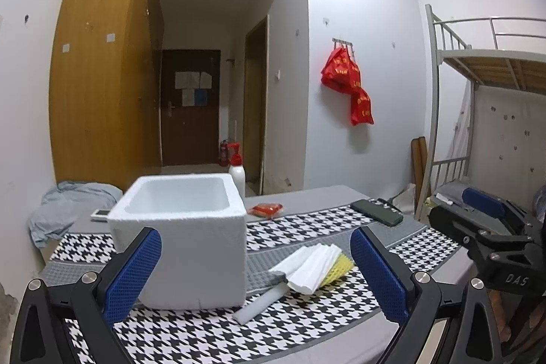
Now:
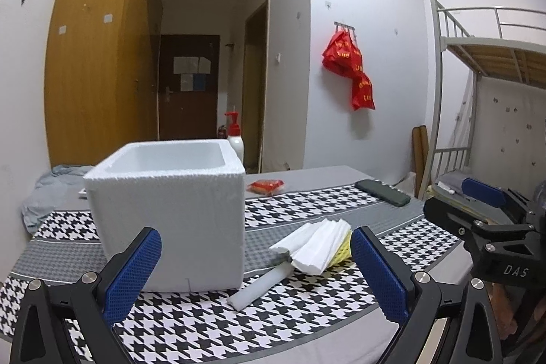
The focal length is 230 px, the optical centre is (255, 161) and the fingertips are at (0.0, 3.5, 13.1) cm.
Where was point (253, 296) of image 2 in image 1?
[254, 312]
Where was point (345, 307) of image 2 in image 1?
[333, 321]
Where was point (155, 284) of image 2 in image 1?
[169, 302]
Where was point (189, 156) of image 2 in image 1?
[195, 190]
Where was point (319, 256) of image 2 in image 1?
[311, 278]
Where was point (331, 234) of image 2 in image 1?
[323, 258]
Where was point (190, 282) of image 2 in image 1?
[200, 301]
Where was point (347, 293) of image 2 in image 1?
[336, 309]
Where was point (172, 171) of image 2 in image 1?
[185, 212]
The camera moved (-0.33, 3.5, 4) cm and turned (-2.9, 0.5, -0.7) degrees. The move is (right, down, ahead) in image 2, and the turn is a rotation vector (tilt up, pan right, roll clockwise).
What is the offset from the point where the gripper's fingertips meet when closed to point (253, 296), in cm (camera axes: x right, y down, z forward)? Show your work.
Match in image 1: (254, 312)
Lens distortion: too large to triangulate
Estimated depth ≈ 23.4 cm
Right of the camera ≈ -0.2 cm
Down from the camera ≈ 15.6 cm
From the fingertips = (right, down, depth) - fingertips = (-0.2, 15.6, 23.4) - (0.0, 3.5, 13.1) = (-0.2, 12.1, 10.3) cm
Is that point where the fingertips would close? no
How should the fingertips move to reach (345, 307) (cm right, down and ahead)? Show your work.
Match in image 1: (333, 321)
Lens distortion: too large to triangulate
Estimated depth ≈ 21.6 cm
Right of the camera ≈ 10.6 cm
Down from the camera ≈ 17.2 cm
From the fingertips = (right, down, depth) - fingertips = (10.6, 17.2, 21.6) - (0.0, 3.5, 13.1) = (10.6, 13.7, 8.5) cm
Is that point where the fingertips would close? no
